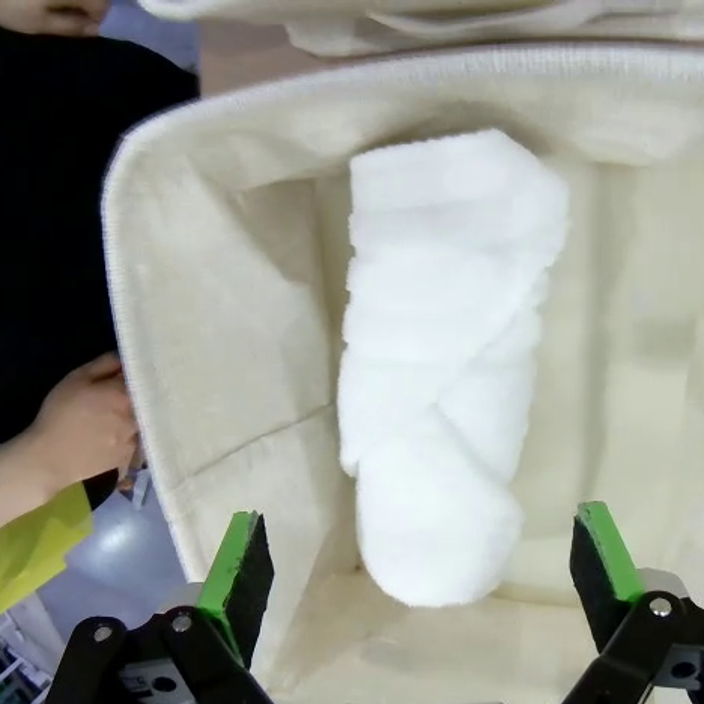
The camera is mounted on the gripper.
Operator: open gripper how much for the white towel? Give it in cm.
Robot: Something like 8.0 cm.
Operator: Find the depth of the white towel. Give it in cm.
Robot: 20.6 cm, roughly.
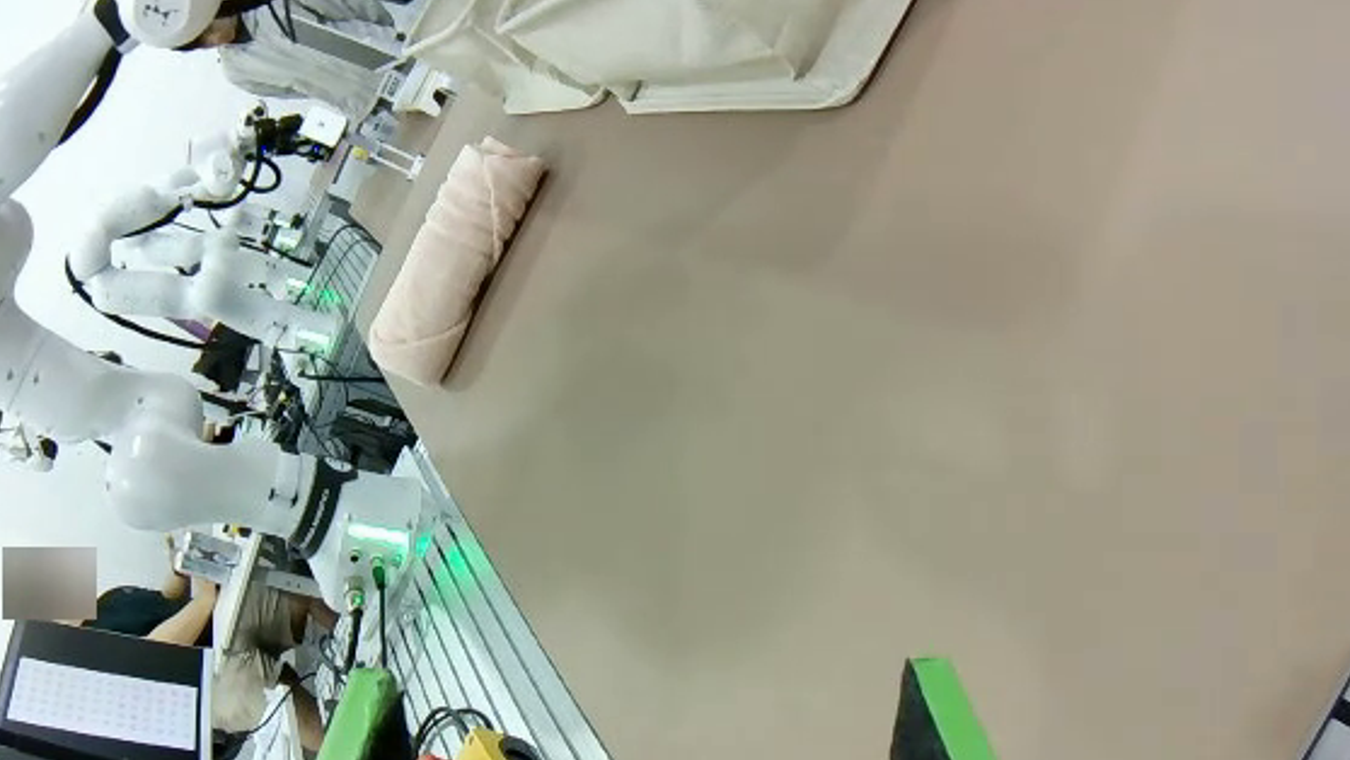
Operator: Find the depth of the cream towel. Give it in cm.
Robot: 70.0 cm, roughly.
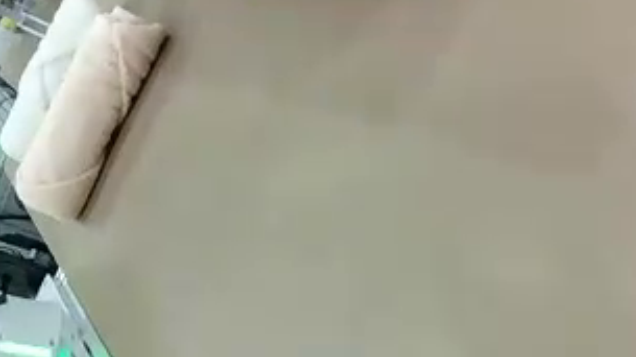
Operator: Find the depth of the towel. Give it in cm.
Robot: 69.9 cm, roughly.
